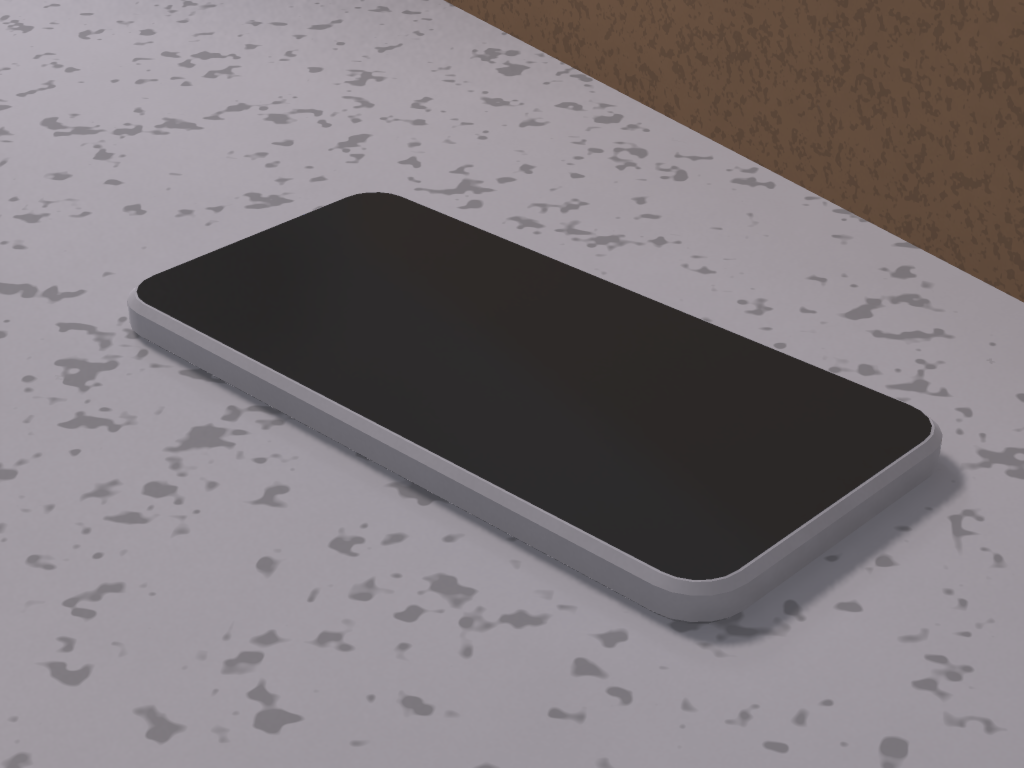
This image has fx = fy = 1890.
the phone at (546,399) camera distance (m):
0.337
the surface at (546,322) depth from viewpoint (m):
0.362
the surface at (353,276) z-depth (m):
0.379
